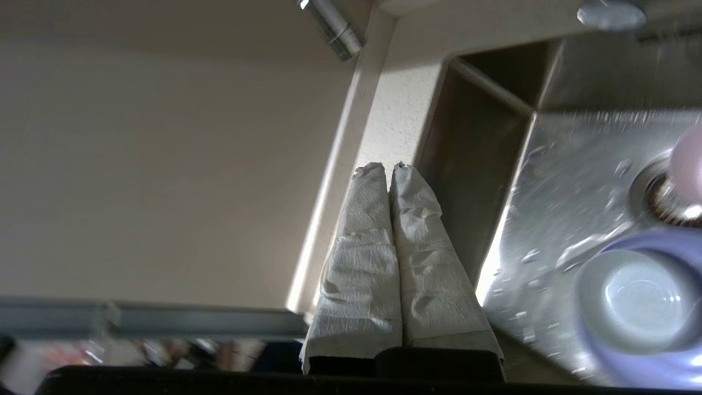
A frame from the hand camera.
depth at the plate at pixel [658, 374] (cm)	40.3
depth to the blue-green bowl at pixel [637, 298] (cm)	43.2
the point at [494, 260] distance from viewpoint (cm)	61.8
camera range to the point at [582, 144] (cm)	53.3
the point at [582, 219] depth (cm)	51.1
the point at [529, 179] range from camera (cm)	59.4
range the plate at pixel [658, 374] to the blue-green bowl at pixel [637, 298] (cm)	8.4
the point at [562, 200] depth estimate (cm)	54.1
